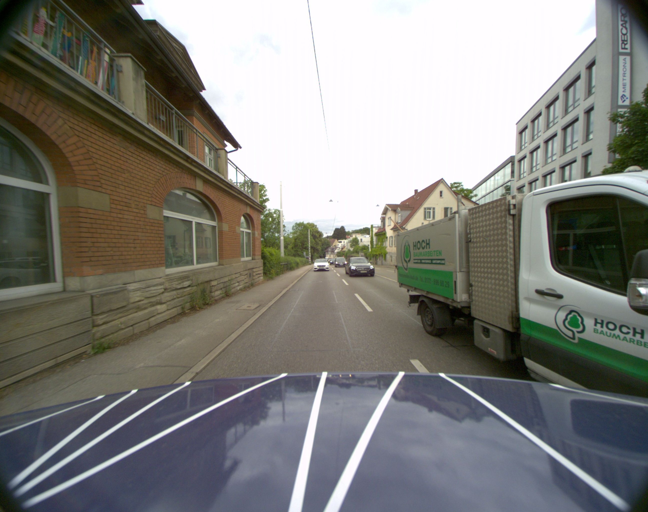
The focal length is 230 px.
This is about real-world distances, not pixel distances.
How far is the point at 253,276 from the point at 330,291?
4.16m

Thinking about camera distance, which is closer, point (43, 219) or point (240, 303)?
point (43, 219)

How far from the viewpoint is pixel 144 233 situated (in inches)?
191

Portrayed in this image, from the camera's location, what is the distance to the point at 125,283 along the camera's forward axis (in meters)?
4.35

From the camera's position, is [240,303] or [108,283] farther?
[240,303]

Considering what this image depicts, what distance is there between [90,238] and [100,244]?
20 cm

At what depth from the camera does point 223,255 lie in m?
8.61

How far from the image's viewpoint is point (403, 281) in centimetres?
516

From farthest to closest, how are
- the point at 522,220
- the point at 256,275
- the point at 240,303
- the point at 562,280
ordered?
the point at 256,275 > the point at 240,303 > the point at 522,220 > the point at 562,280

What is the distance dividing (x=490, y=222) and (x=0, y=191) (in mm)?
6143

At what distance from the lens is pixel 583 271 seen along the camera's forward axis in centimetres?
290

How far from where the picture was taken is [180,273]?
6.32 m

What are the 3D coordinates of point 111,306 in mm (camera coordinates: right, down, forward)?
(-3724, 840, 3967)

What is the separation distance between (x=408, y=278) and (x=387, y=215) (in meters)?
40.4

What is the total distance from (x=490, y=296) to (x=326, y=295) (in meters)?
8.12

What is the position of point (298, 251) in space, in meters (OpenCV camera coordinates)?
(-9.01, -2.40, 75.52)

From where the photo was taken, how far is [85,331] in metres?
3.53

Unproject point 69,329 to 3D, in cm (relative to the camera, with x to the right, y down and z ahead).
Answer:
(-372, 103, 331)

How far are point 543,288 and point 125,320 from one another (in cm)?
616

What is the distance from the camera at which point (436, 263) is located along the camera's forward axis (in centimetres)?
384

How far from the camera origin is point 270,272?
16.0 m

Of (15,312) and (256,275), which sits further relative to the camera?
(256,275)

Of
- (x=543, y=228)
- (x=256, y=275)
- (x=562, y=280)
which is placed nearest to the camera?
(x=562, y=280)
